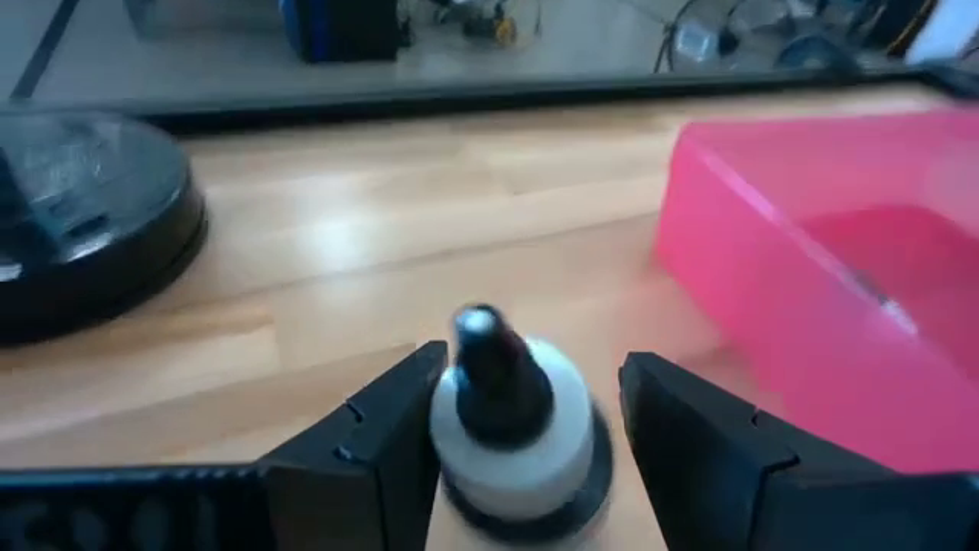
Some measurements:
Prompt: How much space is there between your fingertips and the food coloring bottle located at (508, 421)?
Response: 3.5 cm

